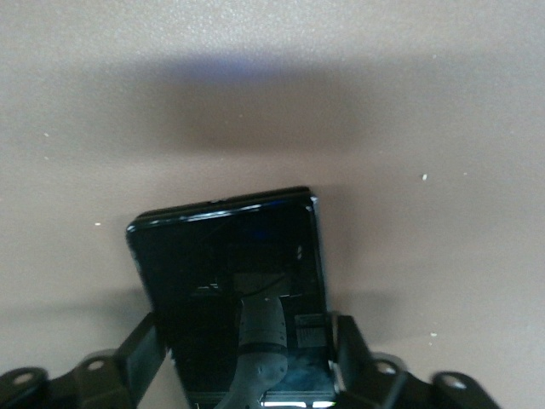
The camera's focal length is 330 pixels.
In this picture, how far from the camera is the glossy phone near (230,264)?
approximately 5.0 in
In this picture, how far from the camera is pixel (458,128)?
approximately 4.6 in
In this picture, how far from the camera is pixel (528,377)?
approximately 6.5 in
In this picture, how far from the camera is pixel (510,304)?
approximately 5.8 in
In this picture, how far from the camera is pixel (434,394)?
approximately 3.8 in
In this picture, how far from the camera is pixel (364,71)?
approximately 4.2 in
